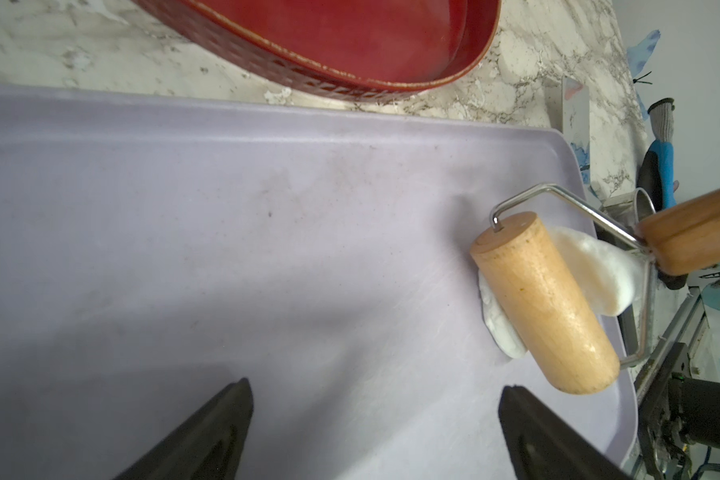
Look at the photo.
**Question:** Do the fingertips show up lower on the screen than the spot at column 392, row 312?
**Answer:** yes

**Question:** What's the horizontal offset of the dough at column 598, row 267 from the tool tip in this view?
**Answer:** right 122mm

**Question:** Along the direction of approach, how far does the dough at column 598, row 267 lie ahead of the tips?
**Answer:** 63mm

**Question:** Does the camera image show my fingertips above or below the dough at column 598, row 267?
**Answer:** below

